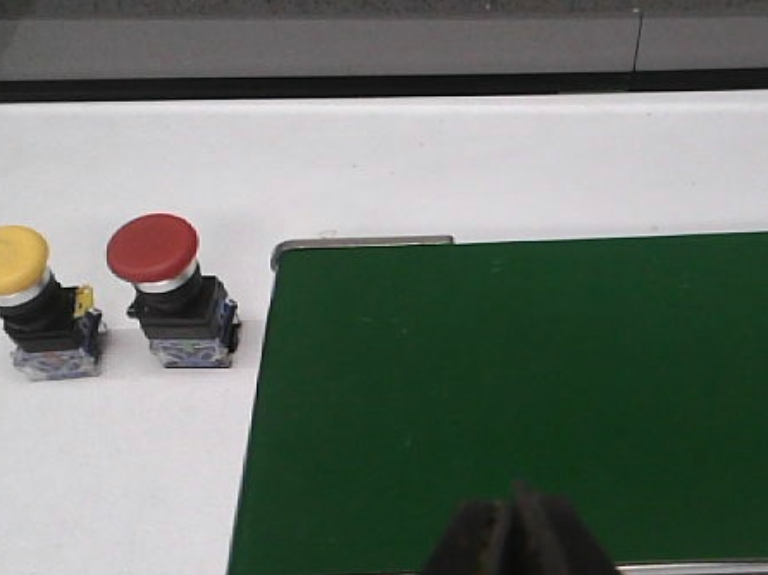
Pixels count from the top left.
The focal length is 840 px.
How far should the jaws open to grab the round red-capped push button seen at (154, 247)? 3.7 cm
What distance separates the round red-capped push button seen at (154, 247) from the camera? 36.4 cm
